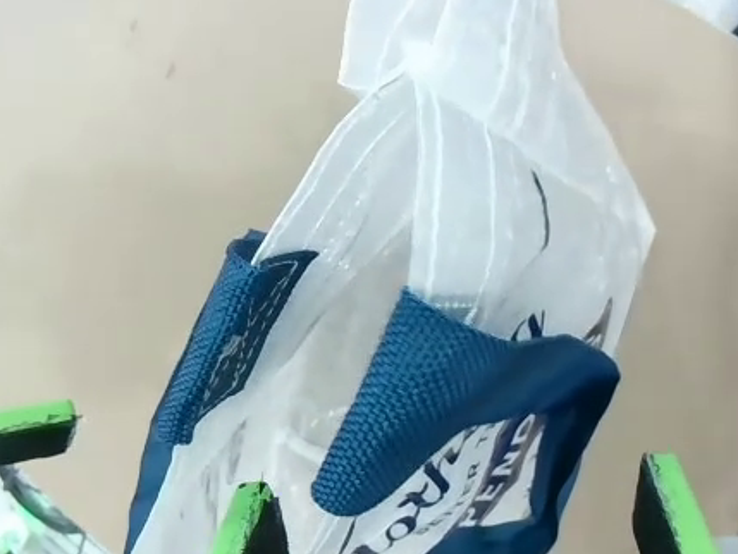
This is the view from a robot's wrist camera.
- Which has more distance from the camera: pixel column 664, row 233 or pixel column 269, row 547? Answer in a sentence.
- When pixel column 269, row 547 and pixel column 664, row 233 are compared by camera distance, the farther is pixel column 664, row 233.
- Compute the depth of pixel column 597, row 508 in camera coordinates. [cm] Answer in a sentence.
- Pixel column 597, row 508 appears at a camera distance of 37.2 cm.
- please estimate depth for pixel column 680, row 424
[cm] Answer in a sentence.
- Pixel column 680, row 424 lies at roughly 35.0 cm from the camera.
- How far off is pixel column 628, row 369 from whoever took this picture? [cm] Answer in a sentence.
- The depth of pixel column 628, row 369 is 35.7 cm.
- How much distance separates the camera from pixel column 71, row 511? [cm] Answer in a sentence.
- Pixel column 71, row 511 lies at roughly 51.7 cm from the camera.
